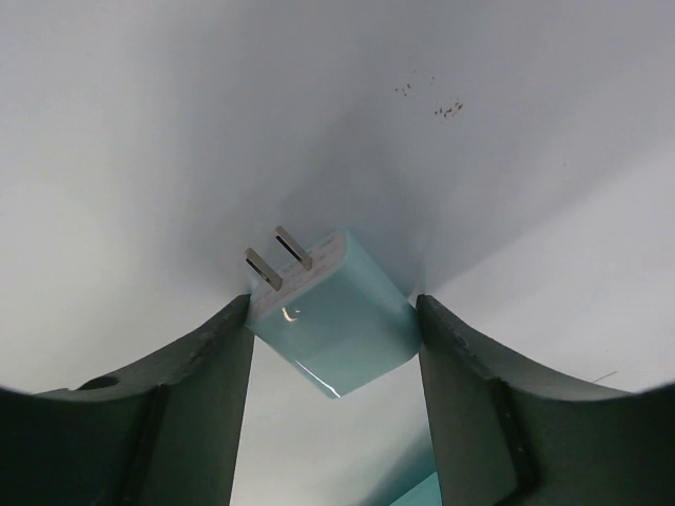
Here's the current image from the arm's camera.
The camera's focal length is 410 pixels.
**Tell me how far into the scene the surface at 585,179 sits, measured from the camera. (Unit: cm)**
~12.7 cm.

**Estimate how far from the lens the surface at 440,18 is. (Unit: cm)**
~10.3 cm.

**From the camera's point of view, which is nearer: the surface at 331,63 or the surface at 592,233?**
The surface at 331,63.

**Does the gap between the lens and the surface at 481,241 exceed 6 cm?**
Yep.

